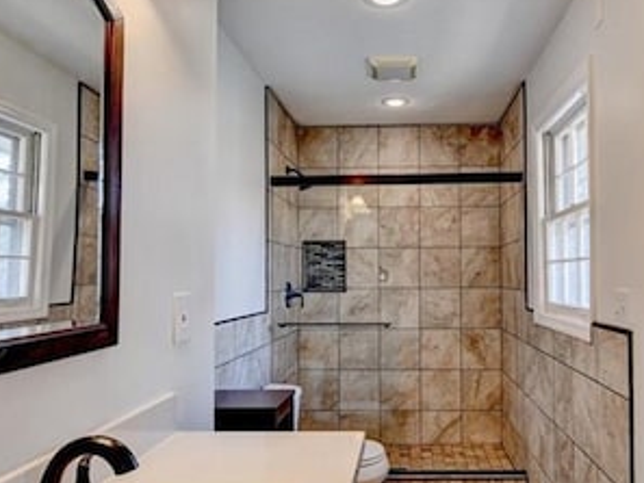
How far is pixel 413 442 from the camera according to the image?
3.81 metres

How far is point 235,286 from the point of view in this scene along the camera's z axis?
273 cm

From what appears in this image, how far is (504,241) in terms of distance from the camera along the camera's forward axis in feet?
12.0

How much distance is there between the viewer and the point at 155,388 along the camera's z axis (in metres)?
1.47

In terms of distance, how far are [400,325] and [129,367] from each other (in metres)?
2.77

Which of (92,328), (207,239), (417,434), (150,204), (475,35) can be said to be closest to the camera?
(92,328)

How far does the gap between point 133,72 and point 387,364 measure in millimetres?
2943

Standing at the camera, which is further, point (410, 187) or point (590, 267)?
point (410, 187)

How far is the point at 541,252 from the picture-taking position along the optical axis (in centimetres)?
275

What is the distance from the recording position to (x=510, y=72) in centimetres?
296

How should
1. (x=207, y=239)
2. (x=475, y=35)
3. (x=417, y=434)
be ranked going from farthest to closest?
(x=417, y=434) → (x=475, y=35) → (x=207, y=239)

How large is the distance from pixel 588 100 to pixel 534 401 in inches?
65.4

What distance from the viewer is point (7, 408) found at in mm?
981

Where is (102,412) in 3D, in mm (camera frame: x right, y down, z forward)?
(-445, 367, 1243)

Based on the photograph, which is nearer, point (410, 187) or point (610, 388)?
point (610, 388)

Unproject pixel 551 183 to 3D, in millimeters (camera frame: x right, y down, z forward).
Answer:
(1201, -300, 2710)

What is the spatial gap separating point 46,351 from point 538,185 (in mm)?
2492

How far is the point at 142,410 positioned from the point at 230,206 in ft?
4.74

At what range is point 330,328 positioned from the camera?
13.1ft

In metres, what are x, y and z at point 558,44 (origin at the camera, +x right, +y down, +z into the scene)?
(1.07, -0.88, 2.37)

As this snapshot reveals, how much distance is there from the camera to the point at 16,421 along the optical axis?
39.3 inches

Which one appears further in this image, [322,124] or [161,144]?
[322,124]

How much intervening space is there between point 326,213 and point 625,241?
2.61 meters
